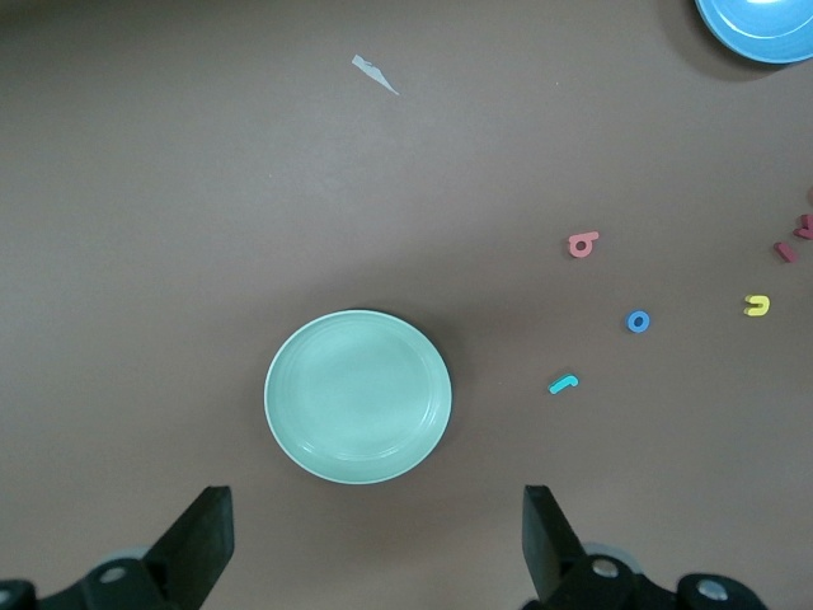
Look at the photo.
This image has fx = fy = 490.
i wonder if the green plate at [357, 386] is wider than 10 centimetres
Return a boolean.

true

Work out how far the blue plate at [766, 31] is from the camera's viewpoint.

~49.0 centimetres

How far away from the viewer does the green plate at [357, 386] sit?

~53.9 centimetres

